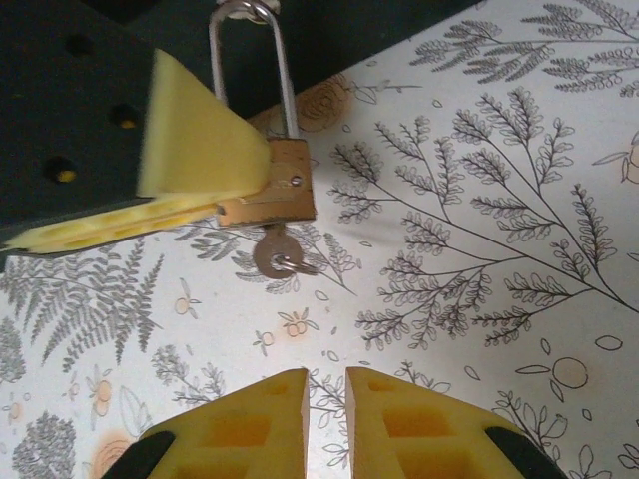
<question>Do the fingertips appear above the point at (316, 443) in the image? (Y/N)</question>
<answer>Y.</answer>
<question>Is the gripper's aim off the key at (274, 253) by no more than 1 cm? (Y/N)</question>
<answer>N.</answer>
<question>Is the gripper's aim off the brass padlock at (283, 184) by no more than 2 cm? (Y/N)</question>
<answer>N.</answer>
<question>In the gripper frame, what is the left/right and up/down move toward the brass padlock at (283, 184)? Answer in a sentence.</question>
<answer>Shift 1.3 cm left and 3.7 cm up.</answer>
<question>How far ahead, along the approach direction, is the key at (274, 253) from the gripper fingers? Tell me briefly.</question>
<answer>The key at (274, 253): 3.6 cm.</answer>
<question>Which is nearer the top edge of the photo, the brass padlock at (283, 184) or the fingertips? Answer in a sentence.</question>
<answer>The brass padlock at (283, 184) is nearer the top of the photo than the fingertips.</answer>
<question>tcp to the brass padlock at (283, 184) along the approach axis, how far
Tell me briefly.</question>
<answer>4.3 cm along the approach axis.</answer>
